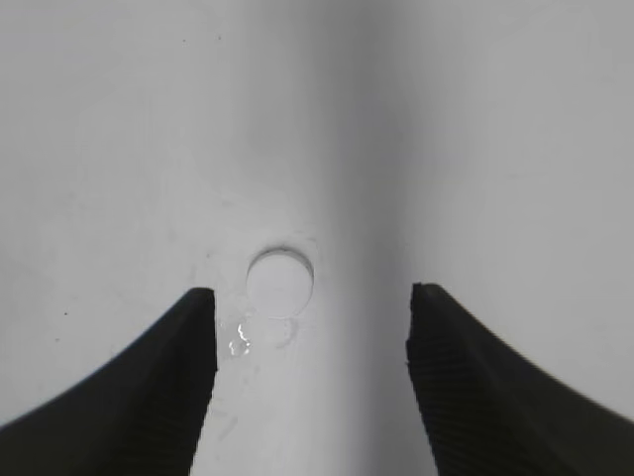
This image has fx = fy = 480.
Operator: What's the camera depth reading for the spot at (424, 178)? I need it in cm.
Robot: roughly 27.9 cm
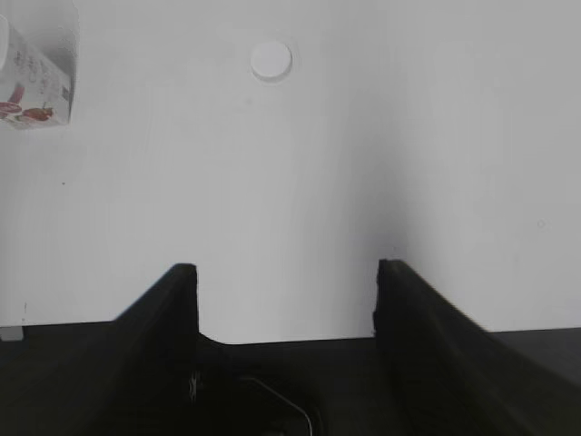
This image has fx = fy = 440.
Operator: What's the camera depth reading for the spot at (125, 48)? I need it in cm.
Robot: roughly 44.7 cm
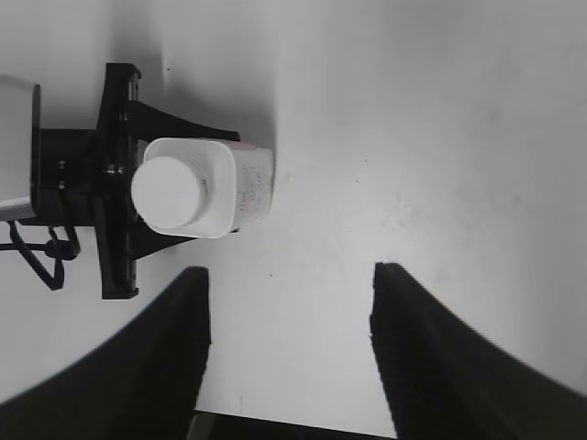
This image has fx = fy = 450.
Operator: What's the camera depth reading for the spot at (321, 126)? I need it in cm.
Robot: roughly 33.3 cm
